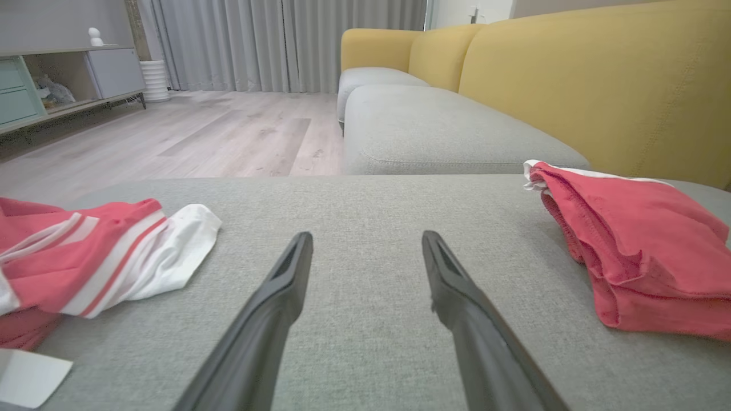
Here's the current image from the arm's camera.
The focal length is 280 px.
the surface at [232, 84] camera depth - 327 cm
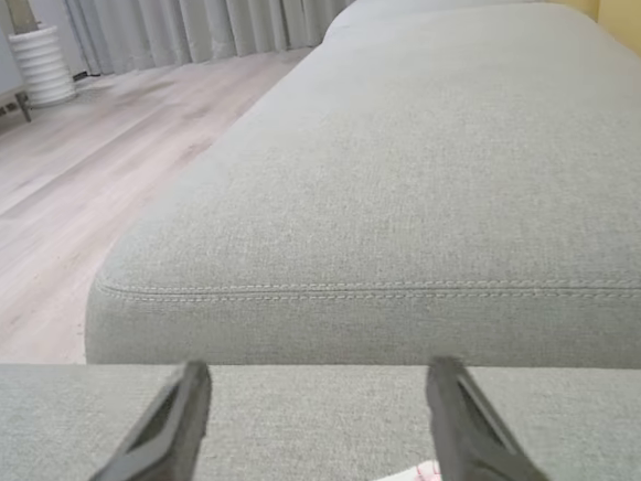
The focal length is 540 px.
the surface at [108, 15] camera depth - 361 cm
